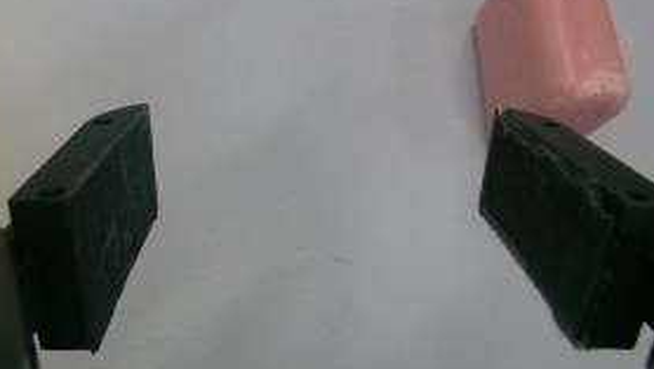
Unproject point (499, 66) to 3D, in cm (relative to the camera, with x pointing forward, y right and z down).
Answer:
(21.0, 6.9, -4.8)

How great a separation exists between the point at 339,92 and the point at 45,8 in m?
0.13

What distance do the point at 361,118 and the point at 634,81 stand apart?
134 mm

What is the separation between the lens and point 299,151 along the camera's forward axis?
20.6cm

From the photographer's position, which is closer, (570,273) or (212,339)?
(570,273)

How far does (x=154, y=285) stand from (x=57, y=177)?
11.1cm

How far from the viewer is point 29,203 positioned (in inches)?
2.77

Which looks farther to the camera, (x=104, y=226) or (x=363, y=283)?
(x=363, y=283)

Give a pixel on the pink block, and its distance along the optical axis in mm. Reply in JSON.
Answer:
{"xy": [551, 36], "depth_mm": 182}

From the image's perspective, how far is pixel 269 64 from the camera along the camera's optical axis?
0.716ft

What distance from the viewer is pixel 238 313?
181 millimetres

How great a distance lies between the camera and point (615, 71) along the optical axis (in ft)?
0.57

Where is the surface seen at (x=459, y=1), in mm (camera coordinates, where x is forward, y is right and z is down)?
(248, 64, -89)

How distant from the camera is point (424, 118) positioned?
22.1 cm

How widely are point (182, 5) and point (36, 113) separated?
0.08 m

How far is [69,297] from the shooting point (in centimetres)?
7.5

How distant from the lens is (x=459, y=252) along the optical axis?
20.2 centimetres

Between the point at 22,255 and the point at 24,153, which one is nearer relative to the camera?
the point at 22,255
